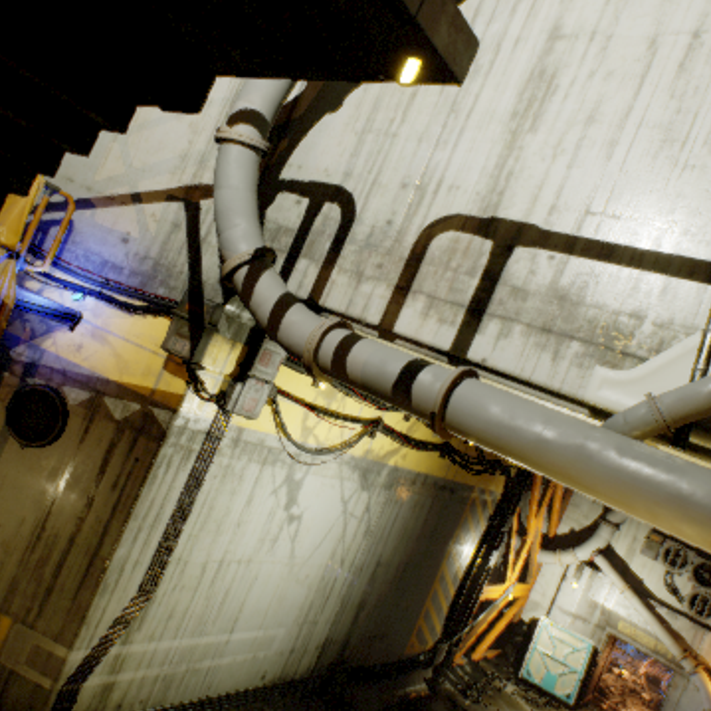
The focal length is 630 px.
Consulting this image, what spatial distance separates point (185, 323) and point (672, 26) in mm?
5807

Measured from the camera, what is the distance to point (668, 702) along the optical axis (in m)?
20.2

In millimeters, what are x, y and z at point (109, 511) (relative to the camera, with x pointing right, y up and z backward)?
(-3175, -1992, -7945)

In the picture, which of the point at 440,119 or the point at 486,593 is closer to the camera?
the point at 440,119

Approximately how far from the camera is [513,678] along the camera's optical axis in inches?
821

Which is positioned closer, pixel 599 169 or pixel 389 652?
pixel 599 169

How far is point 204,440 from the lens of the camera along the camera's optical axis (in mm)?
8500

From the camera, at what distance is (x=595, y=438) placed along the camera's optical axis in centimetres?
473

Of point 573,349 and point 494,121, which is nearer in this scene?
point 573,349

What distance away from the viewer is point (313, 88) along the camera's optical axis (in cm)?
801

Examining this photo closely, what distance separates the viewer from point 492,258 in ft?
20.0

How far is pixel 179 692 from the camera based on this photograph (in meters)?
9.82

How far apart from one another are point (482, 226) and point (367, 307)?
4.62 feet

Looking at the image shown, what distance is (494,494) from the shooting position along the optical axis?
1721 centimetres

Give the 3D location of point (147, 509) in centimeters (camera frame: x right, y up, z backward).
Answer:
(-274, -200, -813)

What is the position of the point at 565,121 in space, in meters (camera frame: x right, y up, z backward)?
(1.92, 2.20, -6.05)

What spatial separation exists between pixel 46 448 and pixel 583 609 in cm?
1875

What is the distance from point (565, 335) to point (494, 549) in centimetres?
1414

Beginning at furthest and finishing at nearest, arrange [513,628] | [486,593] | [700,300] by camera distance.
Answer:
1. [513,628]
2. [486,593]
3. [700,300]

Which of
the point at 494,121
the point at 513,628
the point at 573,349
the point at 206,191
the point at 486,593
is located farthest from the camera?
the point at 513,628

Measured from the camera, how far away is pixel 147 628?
883 centimetres

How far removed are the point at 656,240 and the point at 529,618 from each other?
19.9 metres

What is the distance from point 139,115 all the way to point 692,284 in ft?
22.1
